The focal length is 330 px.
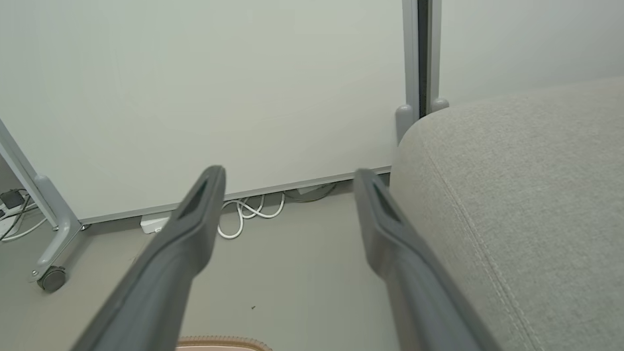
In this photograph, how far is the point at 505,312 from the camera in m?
0.241

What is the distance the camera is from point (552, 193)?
11.28 inches

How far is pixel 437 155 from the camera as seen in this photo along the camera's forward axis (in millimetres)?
402

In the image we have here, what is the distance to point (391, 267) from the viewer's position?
0.256 feet

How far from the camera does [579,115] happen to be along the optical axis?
36.6cm

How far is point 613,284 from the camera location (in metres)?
0.214

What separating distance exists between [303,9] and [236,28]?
0.140 meters

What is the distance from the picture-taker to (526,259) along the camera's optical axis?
9.98 inches

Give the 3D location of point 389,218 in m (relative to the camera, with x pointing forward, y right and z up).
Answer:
(0.085, 0.020, -0.011)

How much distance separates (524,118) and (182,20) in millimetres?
612

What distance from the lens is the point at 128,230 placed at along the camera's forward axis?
935mm

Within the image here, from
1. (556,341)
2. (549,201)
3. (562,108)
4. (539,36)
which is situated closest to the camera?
(556,341)

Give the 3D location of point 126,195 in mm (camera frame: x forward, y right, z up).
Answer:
(852, -507, -54)

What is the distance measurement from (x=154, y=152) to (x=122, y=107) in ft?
0.428

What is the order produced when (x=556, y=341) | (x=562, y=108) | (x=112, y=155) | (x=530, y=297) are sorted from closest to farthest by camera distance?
1. (x=556, y=341)
2. (x=530, y=297)
3. (x=562, y=108)
4. (x=112, y=155)

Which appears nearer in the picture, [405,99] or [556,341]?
[556,341]

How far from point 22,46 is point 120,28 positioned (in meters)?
0.225

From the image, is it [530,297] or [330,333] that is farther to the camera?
[330,333]

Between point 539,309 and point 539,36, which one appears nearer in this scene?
point 539,309

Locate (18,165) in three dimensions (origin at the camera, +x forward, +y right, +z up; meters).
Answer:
(0.782, -0.769, 0.025)

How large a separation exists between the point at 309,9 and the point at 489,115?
0.398m

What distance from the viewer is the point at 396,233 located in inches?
3.13

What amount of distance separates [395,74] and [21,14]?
788 millimetres
